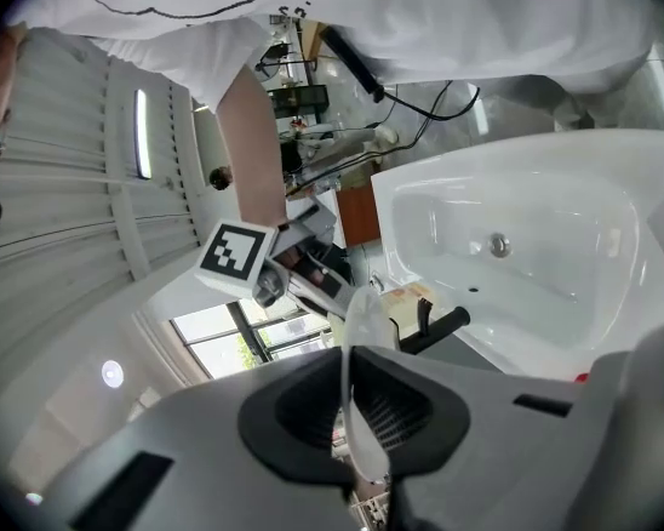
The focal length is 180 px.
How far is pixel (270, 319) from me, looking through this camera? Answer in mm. It's about 4512 mm away.
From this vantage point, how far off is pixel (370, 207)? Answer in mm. It's roughly 1303 mm from the lens.
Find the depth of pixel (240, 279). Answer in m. 0.152 m.
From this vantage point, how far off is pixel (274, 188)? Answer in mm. The depth is 221 mm.
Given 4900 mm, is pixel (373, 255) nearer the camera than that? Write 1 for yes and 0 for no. 1
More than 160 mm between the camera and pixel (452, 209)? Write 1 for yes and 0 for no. 1
